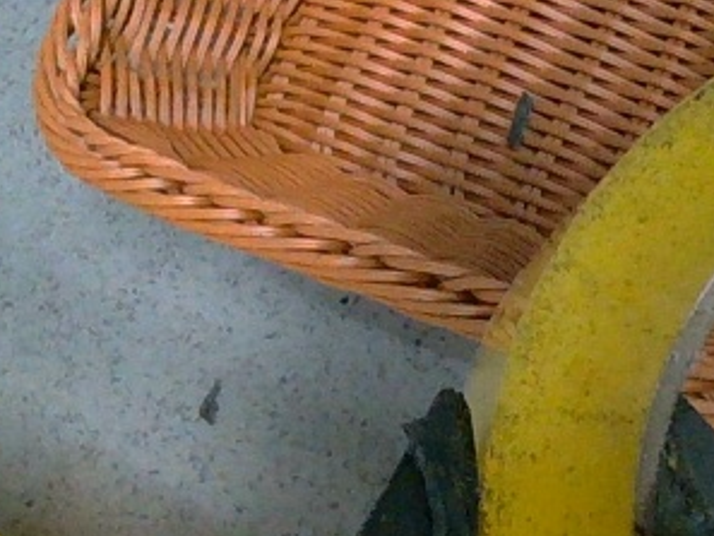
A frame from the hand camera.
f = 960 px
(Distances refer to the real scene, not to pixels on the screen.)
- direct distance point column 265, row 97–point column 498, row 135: 7.7 centimeters
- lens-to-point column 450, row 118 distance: 28.0 centimeters
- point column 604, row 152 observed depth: 26.1 centimeters
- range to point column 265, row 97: 30.3 centimeters
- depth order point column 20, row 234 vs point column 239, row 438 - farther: point column 20, row 234
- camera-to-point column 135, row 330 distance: 31.2 centimeters
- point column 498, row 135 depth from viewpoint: 27.4 centimeters
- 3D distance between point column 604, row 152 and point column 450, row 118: 4.7 centimeters
